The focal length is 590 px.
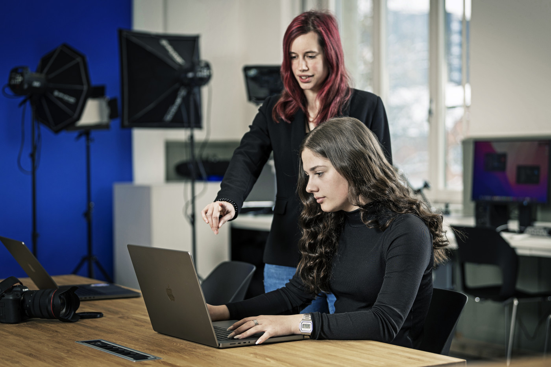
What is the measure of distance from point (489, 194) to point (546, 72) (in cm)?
80

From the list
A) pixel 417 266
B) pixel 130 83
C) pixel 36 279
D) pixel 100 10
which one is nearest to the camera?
pixel 417 266

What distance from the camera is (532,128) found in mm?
3637

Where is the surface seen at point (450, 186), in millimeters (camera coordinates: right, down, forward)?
(1303, 23, 4430)

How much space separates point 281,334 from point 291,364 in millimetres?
185

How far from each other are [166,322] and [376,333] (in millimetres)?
492

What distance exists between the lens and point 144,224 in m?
4.37

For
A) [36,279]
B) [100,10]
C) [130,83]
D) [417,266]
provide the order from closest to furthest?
[417,266] → [36,279] → [130,83] → [100,10]

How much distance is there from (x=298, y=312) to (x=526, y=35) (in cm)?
273

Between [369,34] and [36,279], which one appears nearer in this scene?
[36,279]

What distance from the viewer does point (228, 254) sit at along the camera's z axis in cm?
460

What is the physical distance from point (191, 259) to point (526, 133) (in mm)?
3026

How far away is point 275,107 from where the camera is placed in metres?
2.00

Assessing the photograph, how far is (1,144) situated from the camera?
14.2 feet

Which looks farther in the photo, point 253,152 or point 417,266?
point 253,152

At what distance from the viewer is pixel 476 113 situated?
389 cm

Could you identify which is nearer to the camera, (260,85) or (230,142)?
(260,85)

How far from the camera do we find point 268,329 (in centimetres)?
132

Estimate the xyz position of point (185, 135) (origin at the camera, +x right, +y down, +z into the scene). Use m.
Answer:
(-0.77, -0.41, 5.09)

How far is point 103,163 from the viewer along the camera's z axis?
15.8ft

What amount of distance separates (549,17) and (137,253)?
3.11 meters

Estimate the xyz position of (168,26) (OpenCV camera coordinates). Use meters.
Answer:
(-0.91, -1.33, 5.02)

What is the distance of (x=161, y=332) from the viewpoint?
1.46 m
